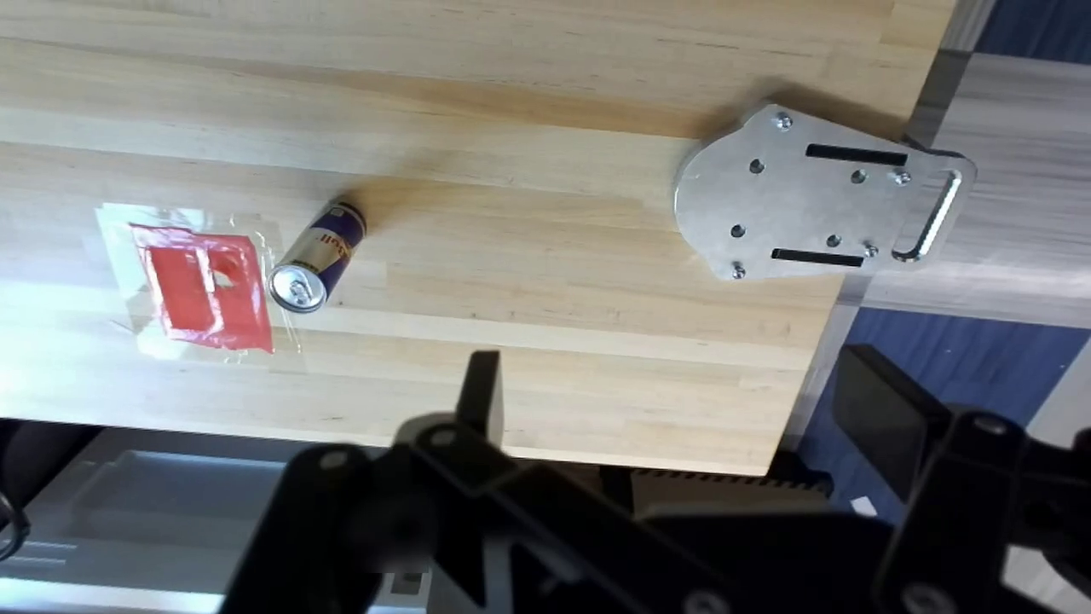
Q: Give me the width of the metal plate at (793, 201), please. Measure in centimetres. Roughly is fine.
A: 16 cm.
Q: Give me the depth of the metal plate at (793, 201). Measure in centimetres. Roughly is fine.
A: 62 cm.
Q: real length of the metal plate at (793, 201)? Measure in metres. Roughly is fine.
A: 0.29 m.
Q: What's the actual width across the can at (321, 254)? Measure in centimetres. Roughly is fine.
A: 5 cm.
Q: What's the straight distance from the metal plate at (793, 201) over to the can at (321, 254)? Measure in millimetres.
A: 449 mm.
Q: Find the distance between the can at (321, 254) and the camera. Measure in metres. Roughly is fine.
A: 0.54 m.
